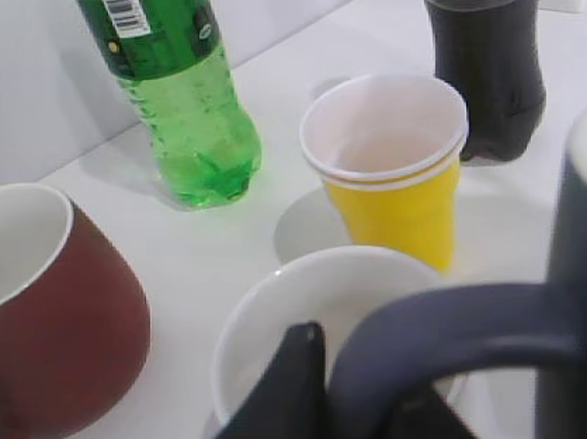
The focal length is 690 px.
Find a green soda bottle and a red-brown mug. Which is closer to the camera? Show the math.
Green soda bottle: pixel (156, 46), depth ≈ 33.0 cm
Red-brown mug: pixel (11, 328), depth ≈ 26.3 cm
Comparison: 26.3 < 33.0
Closer to the camera: red-brown mug
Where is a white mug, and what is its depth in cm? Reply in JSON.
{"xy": [263, 334], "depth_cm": 23.5}
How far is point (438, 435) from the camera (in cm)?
8.2
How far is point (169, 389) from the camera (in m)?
0.318
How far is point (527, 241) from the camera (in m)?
0.338
